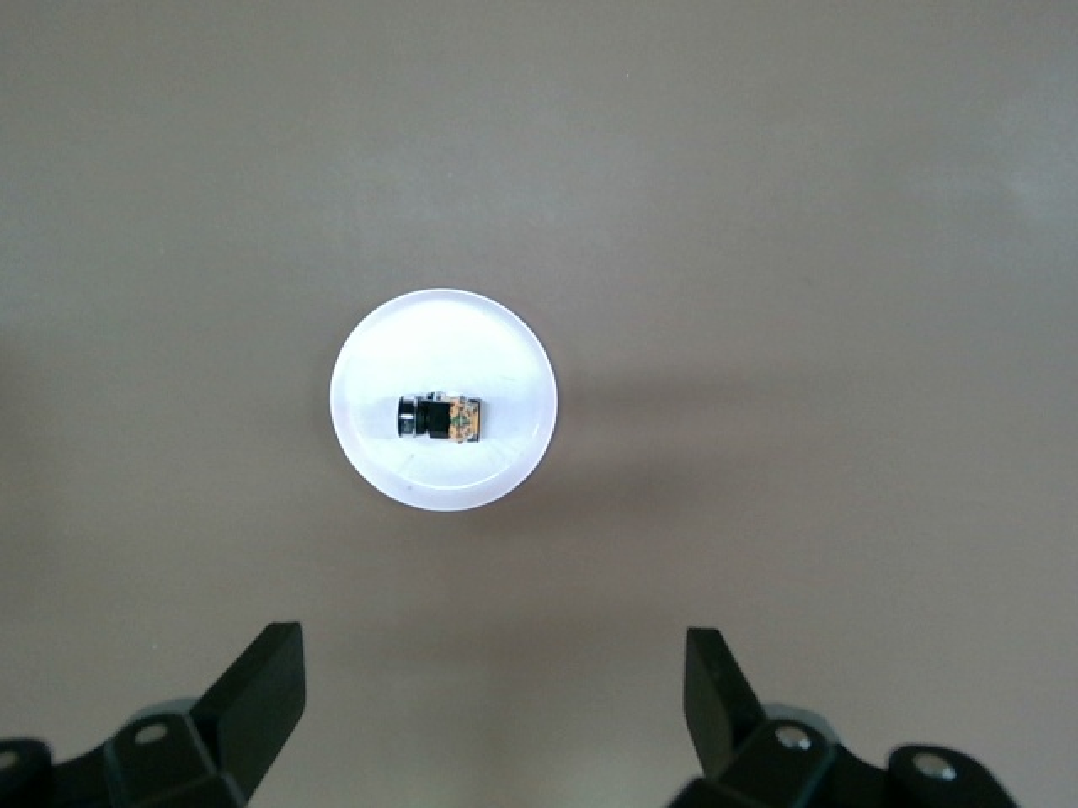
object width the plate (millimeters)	188
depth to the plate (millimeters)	558
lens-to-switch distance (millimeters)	522
